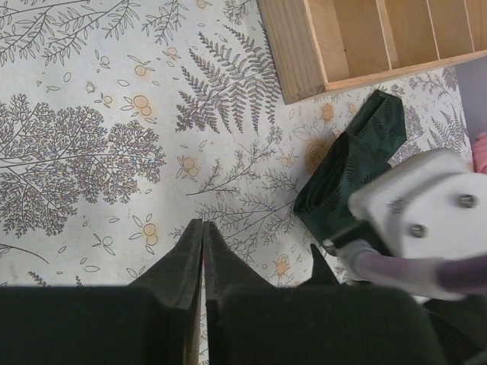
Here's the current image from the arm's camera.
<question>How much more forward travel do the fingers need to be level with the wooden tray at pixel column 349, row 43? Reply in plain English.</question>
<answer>275 mm along the approach axis.</answer>
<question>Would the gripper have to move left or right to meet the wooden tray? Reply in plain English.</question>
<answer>I'd say right.</answer>
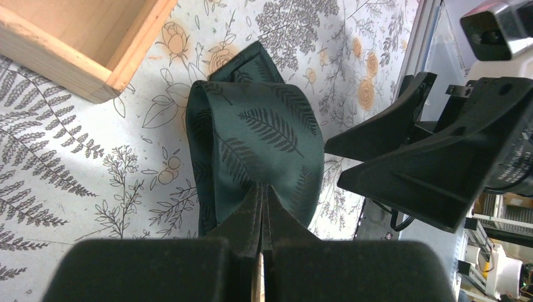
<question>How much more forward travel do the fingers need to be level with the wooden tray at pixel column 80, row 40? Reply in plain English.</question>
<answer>49 mm along the approach axis.</answer>
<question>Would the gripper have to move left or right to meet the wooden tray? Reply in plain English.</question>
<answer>I'd say left.</answer>
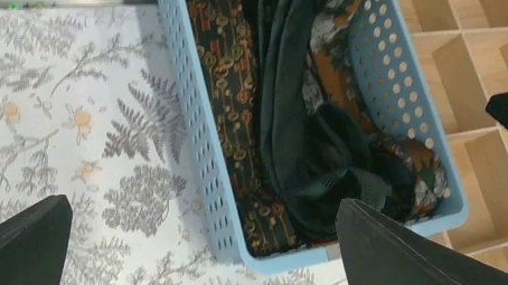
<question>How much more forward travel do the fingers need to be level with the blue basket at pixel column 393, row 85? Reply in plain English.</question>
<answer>252 mm along the approach axis.</answer>
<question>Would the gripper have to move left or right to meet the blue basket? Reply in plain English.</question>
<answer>I'd say right.</answer>
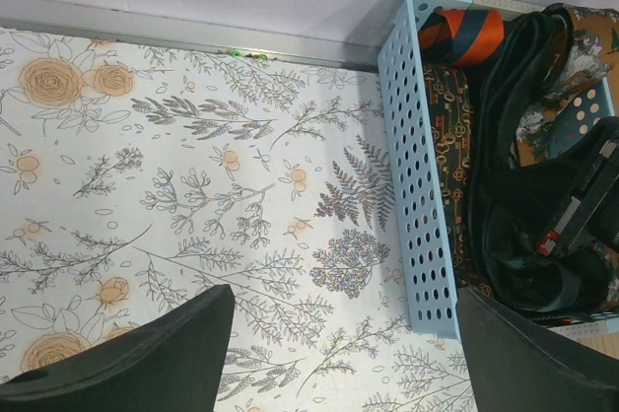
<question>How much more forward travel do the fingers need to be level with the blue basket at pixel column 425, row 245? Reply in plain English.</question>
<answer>130 mm along the approach axis.</answer>
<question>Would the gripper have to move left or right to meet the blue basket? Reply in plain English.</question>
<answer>I'd say right.</answer>
